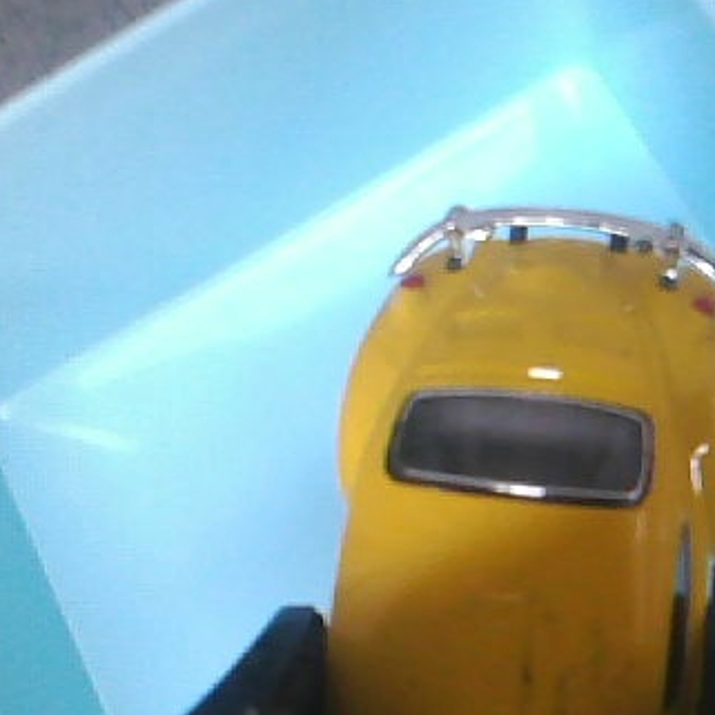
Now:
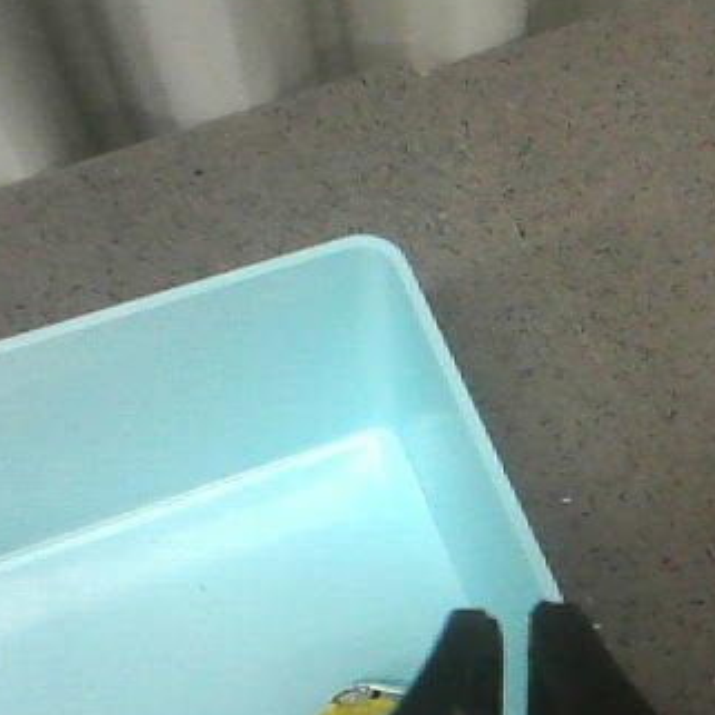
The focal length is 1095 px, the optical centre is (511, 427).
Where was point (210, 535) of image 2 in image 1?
[399, 240]
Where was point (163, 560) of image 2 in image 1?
[353, 278]
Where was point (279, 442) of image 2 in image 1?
[454, 110]
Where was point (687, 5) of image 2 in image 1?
out of view
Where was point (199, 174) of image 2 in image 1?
out of view
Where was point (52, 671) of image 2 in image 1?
[266, 420]
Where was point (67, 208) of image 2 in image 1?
out of view
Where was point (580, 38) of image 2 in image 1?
out of view
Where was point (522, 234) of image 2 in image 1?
out of view
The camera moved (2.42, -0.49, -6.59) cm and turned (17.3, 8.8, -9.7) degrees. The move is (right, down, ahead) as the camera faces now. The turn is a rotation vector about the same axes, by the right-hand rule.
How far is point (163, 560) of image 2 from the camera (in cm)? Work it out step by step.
Match in image 1: (353, 278)
Lens distortion: small
Without the rotation = (353, 278) rotated by (-17.3, -8.8, 9.7) degrees = (175, 571)
Disparity in x = 175 - 163 = 12 px
Pixels from centre = 175 - 511 = -336 px
Depth = (focal length * move right - pixels from centre * move ahead) / disparity = (1095 * 2.42 - (-336) * (-6.59)) / 12 = (2649.9 - 2214.24) / 12 = 435.66 / 12 = 36.3 cm
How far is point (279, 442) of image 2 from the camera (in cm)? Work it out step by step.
Match in image 1: (454, 110)
Lens distortion: small
Without the rotation = (454, 110) rotated by (-17.3, -8.8, 9.7) degrees = (314, 427)
Disparity in x = 314 - 279 = 35 px
Pixels from centre = 314 - 511 = -197 px
Depth = (focal length * move right - pixels from centre * move ahead) / disparity = (1095 * 2.42 - (-197) * (-6.59)) / 35 = (2649.9 - 1298.23) / 35 = 1351.67 / 35 = 38.6 cm
